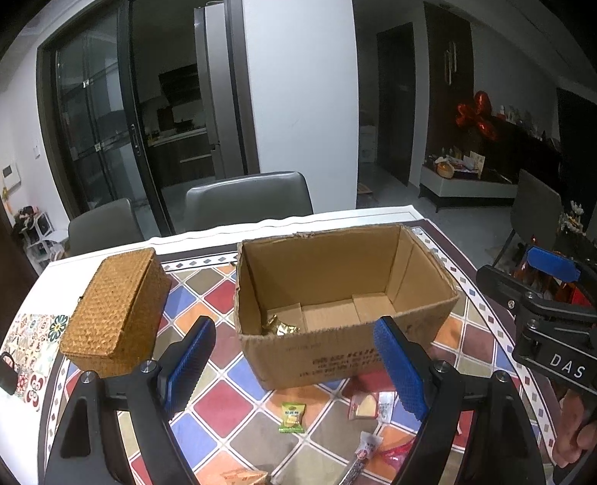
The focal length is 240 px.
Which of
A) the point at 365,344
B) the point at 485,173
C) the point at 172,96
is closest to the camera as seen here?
the point at 365,344

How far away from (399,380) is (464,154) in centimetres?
286.3

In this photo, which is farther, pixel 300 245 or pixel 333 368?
pixel 300 245

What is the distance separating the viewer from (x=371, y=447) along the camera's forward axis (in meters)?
0.187

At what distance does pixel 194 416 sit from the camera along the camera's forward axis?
0.766ft

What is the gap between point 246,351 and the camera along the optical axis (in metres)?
0.195

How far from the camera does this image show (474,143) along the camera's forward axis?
1907 millimetres

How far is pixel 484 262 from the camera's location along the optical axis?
1449 mm

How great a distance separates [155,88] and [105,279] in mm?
3420

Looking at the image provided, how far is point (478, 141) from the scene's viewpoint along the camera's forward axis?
186.9cm

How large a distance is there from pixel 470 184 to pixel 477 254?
84.2 cm

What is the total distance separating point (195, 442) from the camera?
201 millimetres

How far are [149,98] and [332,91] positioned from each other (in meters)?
2.919

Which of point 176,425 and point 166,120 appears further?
point 166,120

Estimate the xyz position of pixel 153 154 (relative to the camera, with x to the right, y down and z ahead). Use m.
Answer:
(-2.040, -1.289, 2.728)

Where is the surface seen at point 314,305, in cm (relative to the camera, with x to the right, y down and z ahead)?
(2.6, 10.4, 38.3)

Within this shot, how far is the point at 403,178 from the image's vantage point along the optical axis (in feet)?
8.851

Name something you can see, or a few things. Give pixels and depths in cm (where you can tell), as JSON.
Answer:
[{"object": "pale biscuit", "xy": [365, 406], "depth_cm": 23.7}, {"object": "long dark stick-shaped packet", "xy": [361, 456]}, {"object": "closed woven wicker box", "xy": [117, 306], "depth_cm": 28.5}, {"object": "open brown cardboard box", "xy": [343, 298], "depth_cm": 38.5}, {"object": "colourful diamond-pattern tablecloth", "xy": [221, 402], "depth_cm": 25.6}, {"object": "small green-and-yellow packet", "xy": [292, 416], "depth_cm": 23.1}]
